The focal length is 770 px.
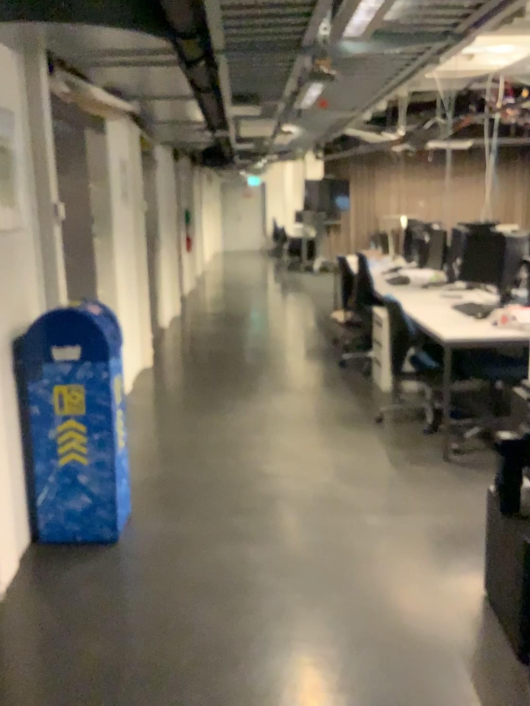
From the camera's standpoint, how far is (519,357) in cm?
445

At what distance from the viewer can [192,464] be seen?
4.48m

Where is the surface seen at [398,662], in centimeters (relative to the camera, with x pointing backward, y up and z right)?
(-253, -102, 44)

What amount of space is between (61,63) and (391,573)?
2.82 m

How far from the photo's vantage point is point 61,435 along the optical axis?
11.0 ft

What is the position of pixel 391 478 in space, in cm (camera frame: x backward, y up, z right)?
(-422, -69, 69)

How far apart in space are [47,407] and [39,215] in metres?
1.00

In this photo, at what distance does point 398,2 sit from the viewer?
252cm

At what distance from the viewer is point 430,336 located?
4822mm

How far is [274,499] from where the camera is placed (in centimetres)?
394

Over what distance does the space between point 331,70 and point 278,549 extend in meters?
2.19

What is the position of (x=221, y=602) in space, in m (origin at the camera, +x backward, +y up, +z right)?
(-2.93, -0.96, -0.17)

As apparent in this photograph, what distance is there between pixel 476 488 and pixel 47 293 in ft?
8.04

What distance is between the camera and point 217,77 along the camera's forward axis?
3859mm

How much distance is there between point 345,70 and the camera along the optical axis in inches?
141

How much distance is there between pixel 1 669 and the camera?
2.51 meters

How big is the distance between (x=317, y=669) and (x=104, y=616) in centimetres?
84

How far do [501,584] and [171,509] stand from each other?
5.65 ft
